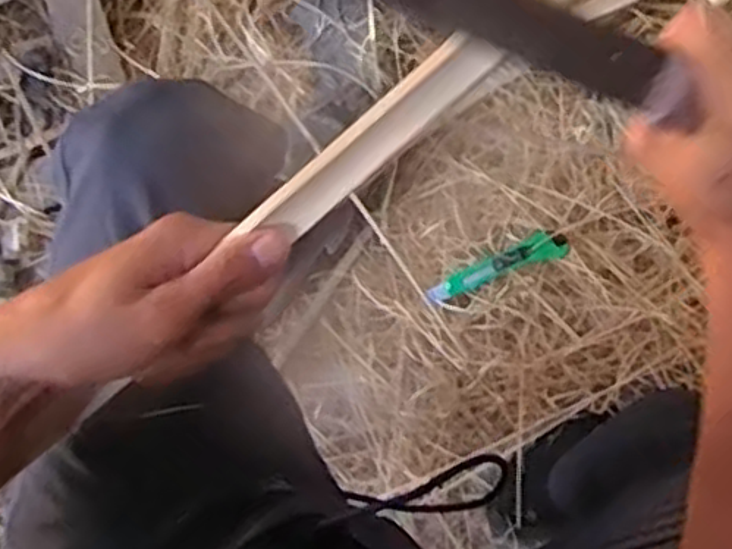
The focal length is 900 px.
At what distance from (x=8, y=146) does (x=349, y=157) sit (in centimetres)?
85.6

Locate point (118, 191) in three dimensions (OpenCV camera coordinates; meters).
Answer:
(-0.142, -0.048, 0.518)

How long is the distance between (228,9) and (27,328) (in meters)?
0.832

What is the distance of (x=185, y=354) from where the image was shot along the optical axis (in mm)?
440

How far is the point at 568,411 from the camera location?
3.034 feet

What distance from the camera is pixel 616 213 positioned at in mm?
998

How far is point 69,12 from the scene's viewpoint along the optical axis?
114.8 cm

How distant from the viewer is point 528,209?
1.012 metres

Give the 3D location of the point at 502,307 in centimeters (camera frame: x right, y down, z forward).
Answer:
(15.0, 3.6, 98.4)

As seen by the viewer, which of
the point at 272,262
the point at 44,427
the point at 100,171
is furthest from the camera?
the point at 100,171

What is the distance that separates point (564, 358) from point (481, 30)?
61.5 centimetres

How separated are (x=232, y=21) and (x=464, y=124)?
33.5cm

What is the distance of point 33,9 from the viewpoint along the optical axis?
1.157 metres

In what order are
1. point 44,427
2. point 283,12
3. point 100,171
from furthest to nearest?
point 283,12
point 100,171
point 44,427

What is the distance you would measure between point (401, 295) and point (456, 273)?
0.223 feet

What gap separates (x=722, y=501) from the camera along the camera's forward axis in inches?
17.41

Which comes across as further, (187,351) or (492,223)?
(492,223)

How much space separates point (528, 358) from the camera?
946 millimetres

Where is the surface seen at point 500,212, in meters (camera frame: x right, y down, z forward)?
(0.155, -0.071, 1.024)

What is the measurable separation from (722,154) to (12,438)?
36.4 centimetres

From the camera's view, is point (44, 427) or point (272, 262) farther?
point (44, 427)

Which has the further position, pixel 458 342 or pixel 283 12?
pixel 283 12

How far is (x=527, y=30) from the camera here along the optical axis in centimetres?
36.3
